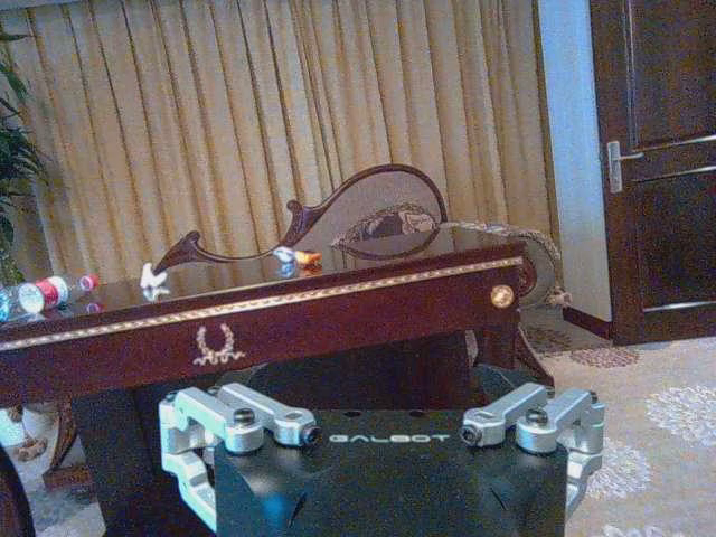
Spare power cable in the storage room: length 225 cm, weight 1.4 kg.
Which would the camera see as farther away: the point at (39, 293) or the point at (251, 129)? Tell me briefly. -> Farther: the point at (251, 129)
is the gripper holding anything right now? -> No, nothing is between its fingers.
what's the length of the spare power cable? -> 225 cm
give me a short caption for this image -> Robot gripper facing a dark wooden table
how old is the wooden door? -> Can't tell the door's age from a photo.
